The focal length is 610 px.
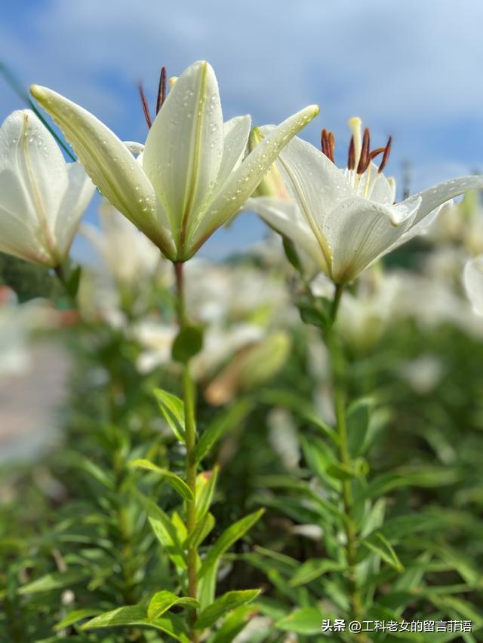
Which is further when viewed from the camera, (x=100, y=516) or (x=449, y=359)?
(x=449, y=359)

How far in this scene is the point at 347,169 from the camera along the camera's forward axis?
0.39 m

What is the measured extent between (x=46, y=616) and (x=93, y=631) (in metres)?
0.09

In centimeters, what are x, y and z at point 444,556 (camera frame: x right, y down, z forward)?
(24, 27, 70)

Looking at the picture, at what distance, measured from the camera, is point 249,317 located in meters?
1.19

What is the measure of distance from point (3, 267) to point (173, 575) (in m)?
0.29

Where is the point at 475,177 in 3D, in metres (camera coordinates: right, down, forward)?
(0.12, -0.07, 0.31)

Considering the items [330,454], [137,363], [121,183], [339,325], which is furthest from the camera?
[339,325]

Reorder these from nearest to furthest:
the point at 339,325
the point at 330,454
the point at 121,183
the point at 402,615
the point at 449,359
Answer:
the point at 121,183, the point at 330,454, the point at 402,615, the point at 339,325, the point at 449,359

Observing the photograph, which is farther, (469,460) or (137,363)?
(469,460)

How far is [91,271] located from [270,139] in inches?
37.0

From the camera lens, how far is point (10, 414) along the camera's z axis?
270 cm

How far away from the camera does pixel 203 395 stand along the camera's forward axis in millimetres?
800

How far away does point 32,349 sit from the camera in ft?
13.7

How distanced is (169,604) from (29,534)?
58 centimetres

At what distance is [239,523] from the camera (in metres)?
0.35

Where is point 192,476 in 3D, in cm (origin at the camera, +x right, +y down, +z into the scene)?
(-3, 8, 32)

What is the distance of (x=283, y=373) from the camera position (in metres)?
1.52

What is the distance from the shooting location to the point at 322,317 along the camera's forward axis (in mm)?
420

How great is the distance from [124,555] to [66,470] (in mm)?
1060

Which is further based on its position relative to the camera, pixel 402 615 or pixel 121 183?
pixel 402 615

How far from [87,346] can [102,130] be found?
1.11 m

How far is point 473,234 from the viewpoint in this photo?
1.34 meters
